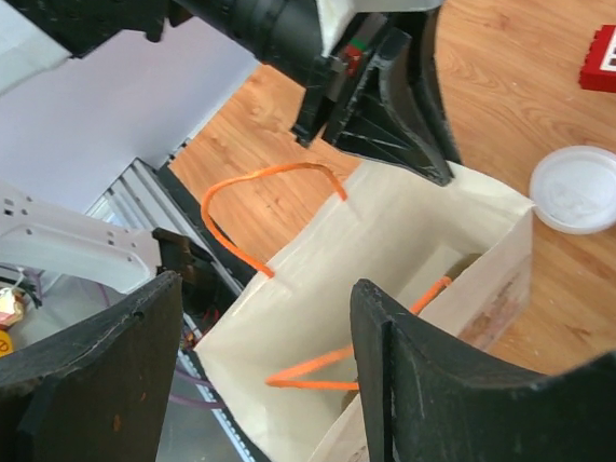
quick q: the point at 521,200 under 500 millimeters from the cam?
Yes.
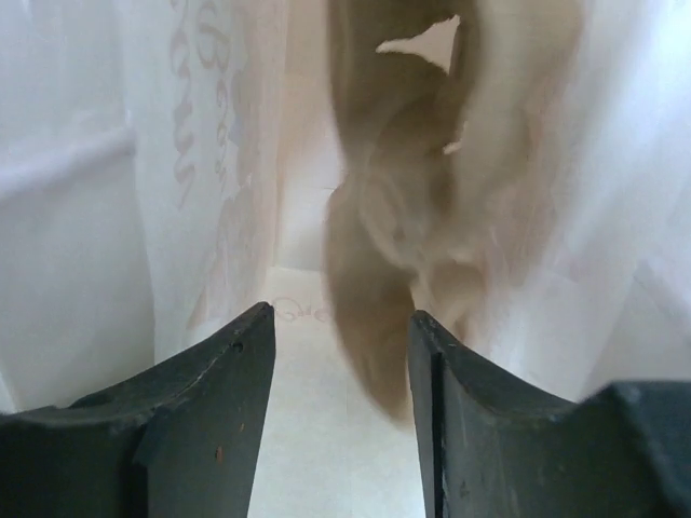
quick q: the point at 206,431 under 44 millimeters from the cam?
No.
